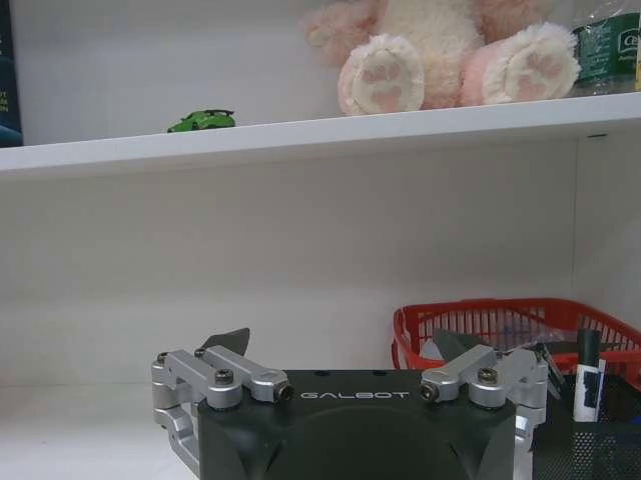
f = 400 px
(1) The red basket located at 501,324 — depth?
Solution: Roughly 54.9 centimeters
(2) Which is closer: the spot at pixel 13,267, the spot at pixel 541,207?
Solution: The spot at pixel 541,207
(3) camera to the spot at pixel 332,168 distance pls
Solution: Roughly 53.8 centimeters
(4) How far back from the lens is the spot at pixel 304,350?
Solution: Roughly 59.0 centimeters
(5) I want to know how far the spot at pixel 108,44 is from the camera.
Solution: Roughly 53.3 centimeters
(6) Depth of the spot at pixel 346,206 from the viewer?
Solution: Roughly 54.5 centimeters
